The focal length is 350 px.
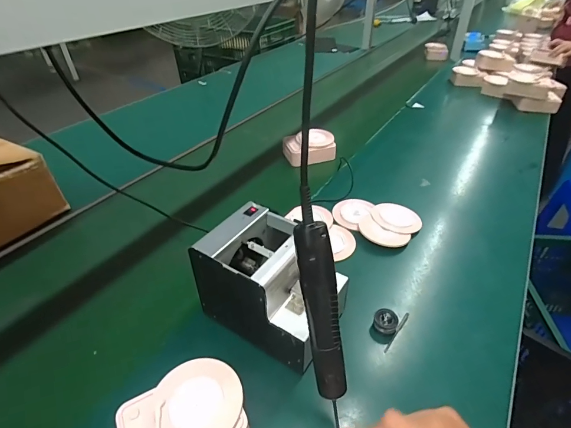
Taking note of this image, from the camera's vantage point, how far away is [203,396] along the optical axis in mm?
402

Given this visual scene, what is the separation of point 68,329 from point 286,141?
622 mm

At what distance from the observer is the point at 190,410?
391 millimetres

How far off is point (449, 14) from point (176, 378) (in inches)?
93.24

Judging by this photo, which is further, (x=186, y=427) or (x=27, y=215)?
(x=27, y=215)

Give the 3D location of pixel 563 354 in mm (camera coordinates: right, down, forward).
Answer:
(667, 336, 805)

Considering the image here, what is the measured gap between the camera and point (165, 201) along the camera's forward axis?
0.97 metres

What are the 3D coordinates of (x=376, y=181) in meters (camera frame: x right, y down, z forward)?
(0.256, -0.092, 0.958)

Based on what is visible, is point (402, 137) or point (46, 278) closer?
point (46, 278)

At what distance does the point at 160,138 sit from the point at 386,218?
33.41 inches

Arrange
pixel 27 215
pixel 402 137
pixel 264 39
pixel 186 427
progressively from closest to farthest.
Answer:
pixel 186 427, pixel 27 215, pixel 402 137, pixel 264 39

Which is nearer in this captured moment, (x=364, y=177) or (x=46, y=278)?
(x=46, y=278)

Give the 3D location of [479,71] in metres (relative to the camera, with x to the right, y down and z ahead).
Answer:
(0.708, -0.520, 1.232)

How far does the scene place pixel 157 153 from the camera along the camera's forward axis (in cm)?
120.1

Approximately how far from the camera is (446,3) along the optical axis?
6.542 ft

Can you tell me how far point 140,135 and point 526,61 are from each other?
147.4 cm

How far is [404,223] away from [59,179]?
70.3 cm

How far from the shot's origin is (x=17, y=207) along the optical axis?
2.185 feet

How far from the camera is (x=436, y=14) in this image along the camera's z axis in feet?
6.99

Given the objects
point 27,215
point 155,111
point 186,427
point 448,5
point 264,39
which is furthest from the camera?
point 448,5

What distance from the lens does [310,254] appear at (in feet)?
1.16

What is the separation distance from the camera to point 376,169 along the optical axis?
3.159 feet

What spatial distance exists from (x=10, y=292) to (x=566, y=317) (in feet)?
5.32
